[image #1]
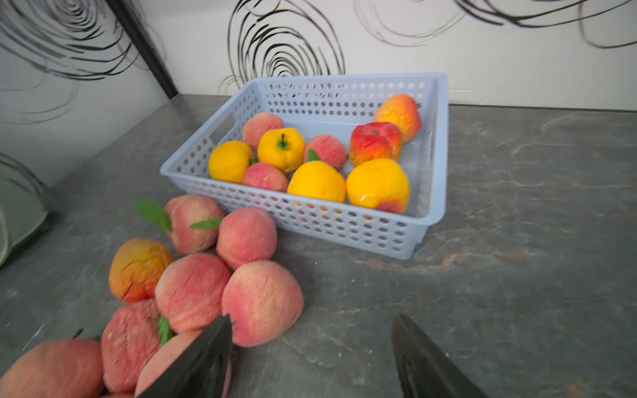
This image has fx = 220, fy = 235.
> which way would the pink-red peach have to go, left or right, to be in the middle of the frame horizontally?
right
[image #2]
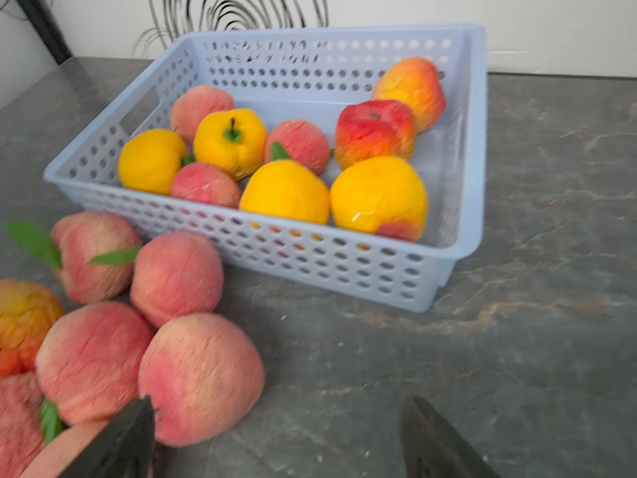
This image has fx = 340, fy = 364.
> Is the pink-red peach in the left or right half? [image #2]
left
